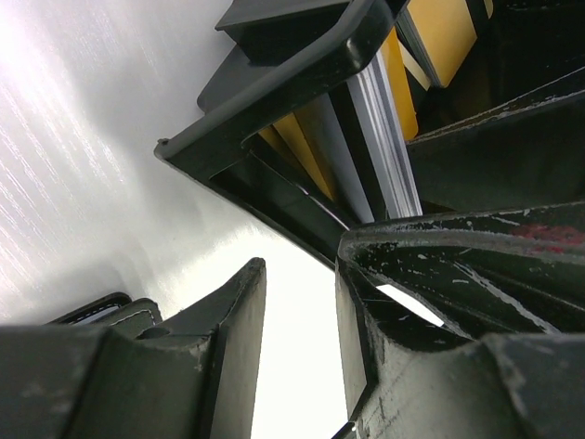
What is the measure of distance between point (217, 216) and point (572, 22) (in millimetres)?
190

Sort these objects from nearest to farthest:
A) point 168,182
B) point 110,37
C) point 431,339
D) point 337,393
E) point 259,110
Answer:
point 431,339 < point 259,110 < point 110,37 < point 168,182 < point 337,393

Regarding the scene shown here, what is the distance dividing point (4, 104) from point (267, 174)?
0.08m

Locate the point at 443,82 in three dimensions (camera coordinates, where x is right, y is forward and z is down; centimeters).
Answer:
(8.1, 19.2, -7.4)

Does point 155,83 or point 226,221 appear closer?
point 155,83

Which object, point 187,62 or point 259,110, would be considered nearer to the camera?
point 259,110

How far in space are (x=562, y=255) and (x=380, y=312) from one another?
0.130ft

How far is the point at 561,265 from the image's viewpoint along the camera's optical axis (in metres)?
0.07

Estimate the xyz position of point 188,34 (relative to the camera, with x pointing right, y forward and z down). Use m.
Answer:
(-0.036, 0.127, -0.065)

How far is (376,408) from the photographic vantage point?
6.6 centimetres

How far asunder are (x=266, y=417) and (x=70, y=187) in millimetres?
174

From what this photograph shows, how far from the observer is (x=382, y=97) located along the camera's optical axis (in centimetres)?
9.6

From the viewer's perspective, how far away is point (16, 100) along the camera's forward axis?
0.11 metres

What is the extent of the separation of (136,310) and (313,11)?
4.56 inches

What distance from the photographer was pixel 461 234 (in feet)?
0.28

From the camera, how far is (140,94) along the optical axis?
12.4 cm

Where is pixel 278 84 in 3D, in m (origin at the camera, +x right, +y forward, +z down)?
(-0.003, 0.083, -0.031)

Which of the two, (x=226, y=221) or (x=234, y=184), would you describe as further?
(x=226, y=221)

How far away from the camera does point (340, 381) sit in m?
0.26

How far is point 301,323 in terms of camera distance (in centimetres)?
21.1

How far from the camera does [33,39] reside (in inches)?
4.09

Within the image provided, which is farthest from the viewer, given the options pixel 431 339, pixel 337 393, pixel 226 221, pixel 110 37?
pixel 337 393

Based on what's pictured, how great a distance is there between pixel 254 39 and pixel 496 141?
0.08 metres
